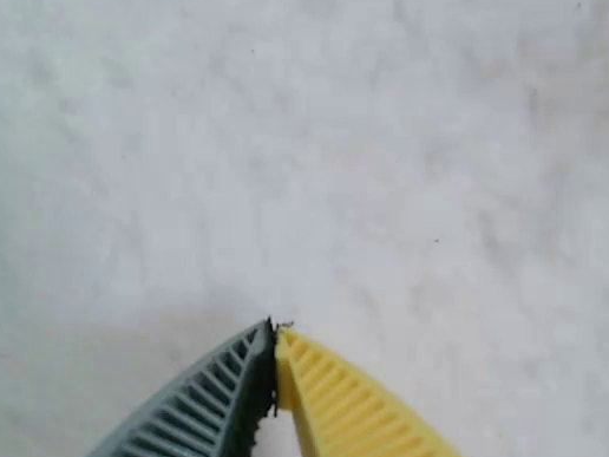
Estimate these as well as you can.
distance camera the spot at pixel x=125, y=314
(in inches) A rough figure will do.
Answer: 6
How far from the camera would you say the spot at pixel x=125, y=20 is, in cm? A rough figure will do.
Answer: 17
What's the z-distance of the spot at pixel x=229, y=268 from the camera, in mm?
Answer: 151
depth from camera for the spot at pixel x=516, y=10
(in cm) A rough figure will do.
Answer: 16
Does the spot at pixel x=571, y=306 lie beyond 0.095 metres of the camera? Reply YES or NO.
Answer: YES
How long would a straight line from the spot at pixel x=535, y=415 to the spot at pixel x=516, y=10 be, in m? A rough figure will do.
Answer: 0.12
